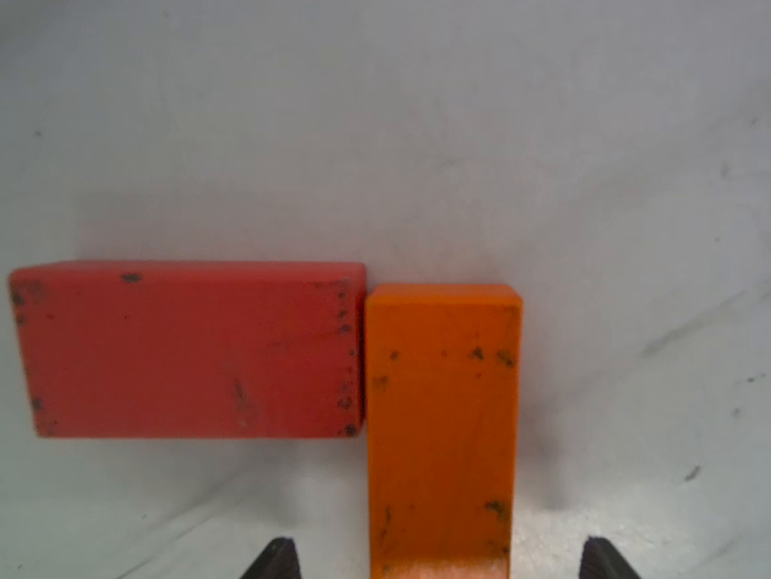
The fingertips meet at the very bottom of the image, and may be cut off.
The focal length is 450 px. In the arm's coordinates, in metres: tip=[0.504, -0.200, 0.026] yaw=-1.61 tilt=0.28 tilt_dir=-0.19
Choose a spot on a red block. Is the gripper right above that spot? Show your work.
Red block: pixel (187, 351)
Going straight down, the gripper lands at: (429, 558)
Gap right in the image ~ -0.043 m
Gap up in the image ~ 0.045 m
Image right, in the arm's axes = (cos(yaw), sin(yaw)) = (cos(-1.61), sin(-1.61)) = (-0.039, -0.999)
Image up, in the arm's axes = (-sin(yaw), cos(yaw)) = (0.999, -0.039)
Move = gap right * image right + gap up * image up = -0.043 * (-0.039, -0.999) + 0.045 * (0.999, -0.039) = (0.047, 0.041) m
New position = tip + move = (0.504, -0.200) + (0.047, 0.041) = (0.551, -0.159) m
Length of the move = sqrt(0.047**2 + 0.041**2) = 0.062 m
Lined up (within 0.02 m)? 0.062 >= 0.02, so no
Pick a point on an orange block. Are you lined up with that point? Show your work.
Orange block: pixel (443, 429)
Going straight down, the gripper lands at: (429, 558)
Gap right in the image ~ 0.002 m
Gap up in the image ~ 0.031 m
Image right, in the arm's axes = (cos(yaw), sin(yaw)) = (cos(-1.61), sin(-1.61)) = (-0.039, -0.999)
Image up, in the arm's axes = (-sin(yaw), cos(yaw)) = (0.999, -0.039)
Move = gap right * image right + gap up * image up = 0.002 * (-0.039, -0.999) + 0.031 * (0.999, -0.039) = (0.031, -0.003) m
New position = tip + move = (0.504, -0.200) + (0.031, -0.003) = (0.535, -0.203) m
Length of the move = sqrt(0.031**2 + (-0.003)**2) = 0.031 m
Lined up (within 0.02 m)? 0.031 >= 0.02, so no
